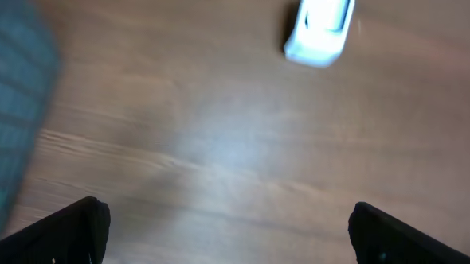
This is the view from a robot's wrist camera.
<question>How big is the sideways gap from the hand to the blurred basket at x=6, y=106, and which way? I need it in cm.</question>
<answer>23.5 cm to the left to line up with the blurred basket at x=6, y=106.</answer>
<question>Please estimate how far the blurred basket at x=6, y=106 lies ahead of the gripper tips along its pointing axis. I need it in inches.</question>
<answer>7.2 in forward.</answer>
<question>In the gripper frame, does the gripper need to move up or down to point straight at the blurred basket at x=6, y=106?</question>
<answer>In the end effector's frame, pointing straight at the blurred basket at x=6, y=106 requires the gripper to move down.</answer>
